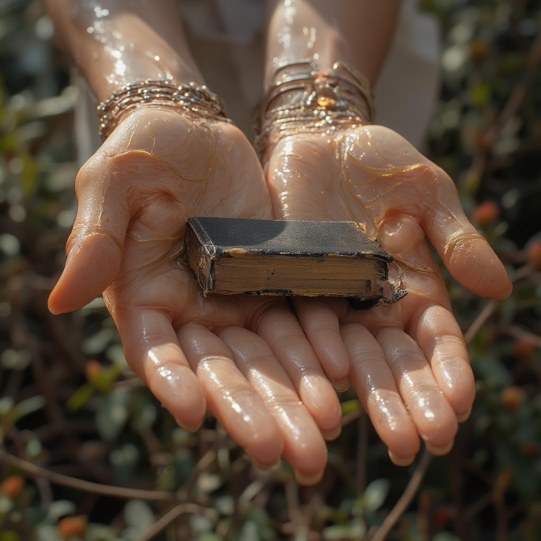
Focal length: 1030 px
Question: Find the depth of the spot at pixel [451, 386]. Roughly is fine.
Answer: Close to 42 centimeters.

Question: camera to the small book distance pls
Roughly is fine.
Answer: Its depth is about 45 centimeters.

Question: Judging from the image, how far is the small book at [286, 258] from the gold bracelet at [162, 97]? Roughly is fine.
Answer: Close to 12 centimeters.

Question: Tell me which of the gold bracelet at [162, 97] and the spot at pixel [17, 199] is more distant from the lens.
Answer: Farther: the spot at pixel [17, 199]

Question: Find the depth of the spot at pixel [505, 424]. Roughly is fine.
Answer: Roughly 60 centimeters from the viewpoint.

